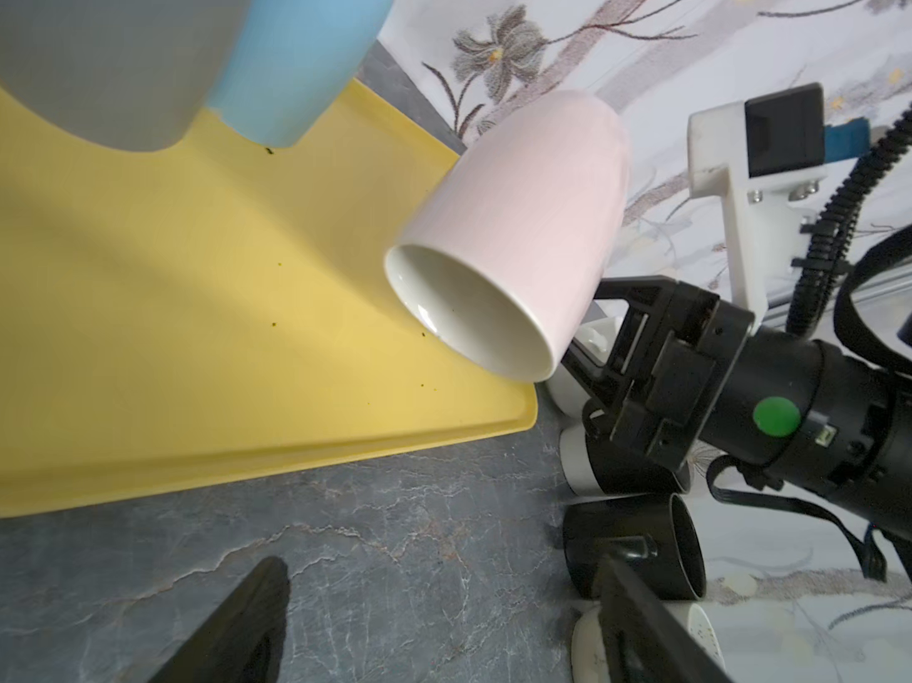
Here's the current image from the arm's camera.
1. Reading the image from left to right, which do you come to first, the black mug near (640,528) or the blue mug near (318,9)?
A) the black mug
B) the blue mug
B
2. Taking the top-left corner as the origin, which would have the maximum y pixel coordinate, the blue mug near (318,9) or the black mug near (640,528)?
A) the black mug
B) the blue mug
A
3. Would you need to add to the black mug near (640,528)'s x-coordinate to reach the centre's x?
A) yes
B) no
B
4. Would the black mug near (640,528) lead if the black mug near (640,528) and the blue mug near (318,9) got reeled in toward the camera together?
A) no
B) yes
A
